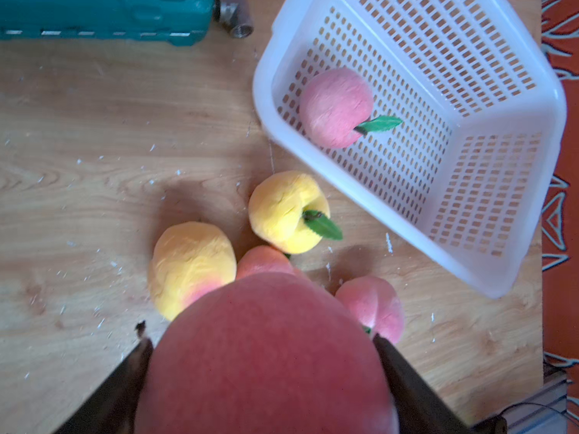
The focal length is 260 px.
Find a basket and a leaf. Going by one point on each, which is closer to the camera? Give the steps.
Basket: at (452, 177), depth: about 37.9 cm
Leaf: at (319, 222), depth: about 23.5 cm
Comparison: 23.5 < 37.9
Closer: leaf
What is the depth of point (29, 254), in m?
0.22
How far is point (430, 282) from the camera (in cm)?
39.0
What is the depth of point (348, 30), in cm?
31.9
